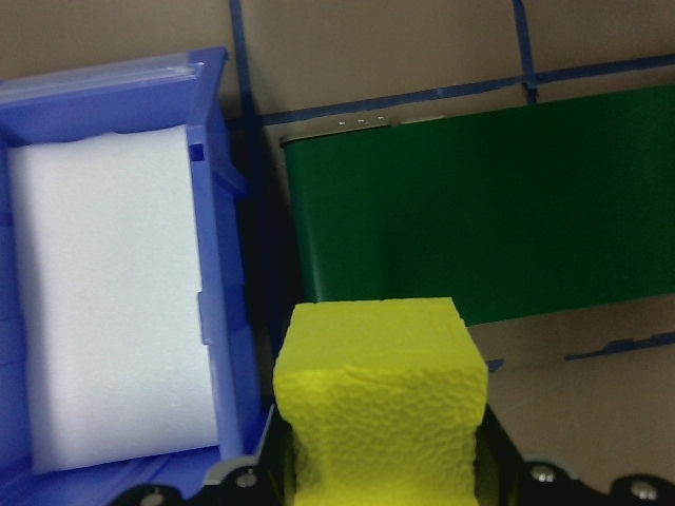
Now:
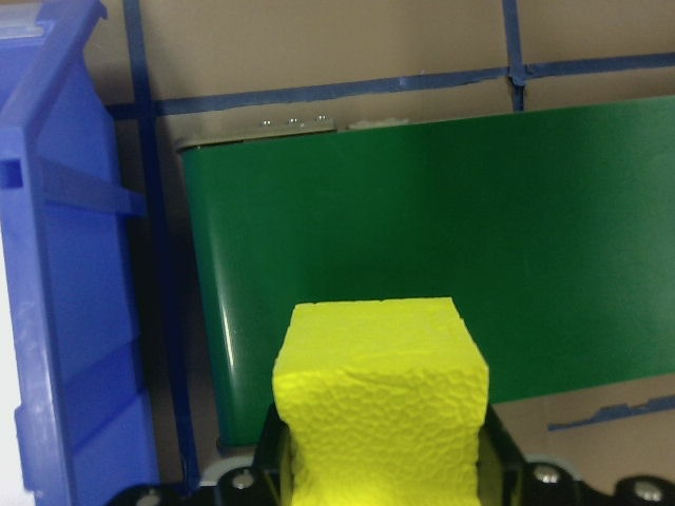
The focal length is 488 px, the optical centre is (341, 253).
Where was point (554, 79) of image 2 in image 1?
[560, 83]
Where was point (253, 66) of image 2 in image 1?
[328, 87]
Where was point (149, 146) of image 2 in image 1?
[254, 148]
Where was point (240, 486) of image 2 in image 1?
on the gripper
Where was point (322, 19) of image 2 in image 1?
[377, 49]
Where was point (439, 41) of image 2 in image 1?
[467, 59]
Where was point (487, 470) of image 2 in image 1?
on the gripper
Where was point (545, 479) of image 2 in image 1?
on the gripper
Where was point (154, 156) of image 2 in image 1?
[258, 155]
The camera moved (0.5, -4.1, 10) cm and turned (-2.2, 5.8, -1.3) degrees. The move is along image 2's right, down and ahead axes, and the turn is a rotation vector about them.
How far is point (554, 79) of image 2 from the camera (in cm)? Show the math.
In image 1: (560, 83)
Lens distortion: small
With the camera's turn undone = (560, 83) rotated by (2.2, -5.8, 1.3) degrees = (509, 73)
Parallax in x = 509 - 554 = -45 px
Pixels from centre = 509 - 341 = 168 px
Depth = (focal length * move right - pixels from centre * move ahead) / parallax = (488 * 0.5 - 168 * 10) / (-45) = (244 - 1680) / (-45) = -1436 / (-45) = 31.9 cm
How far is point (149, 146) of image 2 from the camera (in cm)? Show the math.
In image 1: (254, 148)
Lens distortion: small
With the camera's turn undone = (254, 148) rotated by (2.2, -5.8, 1.3) degrees = (204, 123)
Parallax in x = 204 - 149 = 55 px
Pixels from centre = 204 - 341 = -137 px
Depth = (focal length * move right - pixels from centre * move ahead) / parallax = (488 * 0.5 - (-137) * 10) / 55 = (244 - (-1370)) / 55 = 1614 / 55 = 29.3 cm
